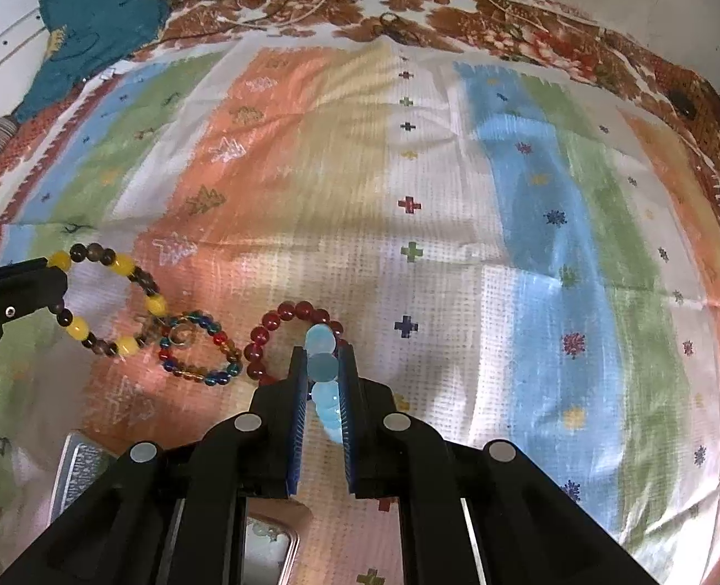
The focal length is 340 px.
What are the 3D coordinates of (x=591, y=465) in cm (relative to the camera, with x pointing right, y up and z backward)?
(17.7, -13.0, -18.5)

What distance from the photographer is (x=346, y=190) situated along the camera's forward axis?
28.6 cm

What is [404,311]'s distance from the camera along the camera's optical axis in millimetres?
238

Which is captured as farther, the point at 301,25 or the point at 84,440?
the point at 301,25

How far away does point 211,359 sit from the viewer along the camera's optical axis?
0.22 metres

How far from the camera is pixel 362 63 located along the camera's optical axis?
392 millimetres

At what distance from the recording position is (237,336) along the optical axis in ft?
0.76

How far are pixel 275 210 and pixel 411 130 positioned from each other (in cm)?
17.3

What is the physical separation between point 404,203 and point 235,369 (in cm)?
19.0

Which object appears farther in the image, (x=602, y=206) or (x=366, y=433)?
(x=602, y=206)

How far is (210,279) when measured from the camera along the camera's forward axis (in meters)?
0.24

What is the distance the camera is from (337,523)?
0.17 meters

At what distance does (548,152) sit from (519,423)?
302 mm

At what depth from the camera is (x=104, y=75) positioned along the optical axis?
430mm

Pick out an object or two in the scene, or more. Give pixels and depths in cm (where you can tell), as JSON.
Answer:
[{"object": "pale blue bead bracelet", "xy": [320, 342]}, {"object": "small multicoloured bracelet", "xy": [202, 350]}, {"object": "metal-lined box", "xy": [81, 469], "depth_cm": 13.0}]

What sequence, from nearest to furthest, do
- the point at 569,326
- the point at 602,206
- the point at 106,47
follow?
1. the point at 569,326
2. the point at 602,206
3. the point at 106,47

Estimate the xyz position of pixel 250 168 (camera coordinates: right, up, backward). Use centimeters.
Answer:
(-10.5, 12.1, -30.1)

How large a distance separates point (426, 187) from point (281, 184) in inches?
5.15
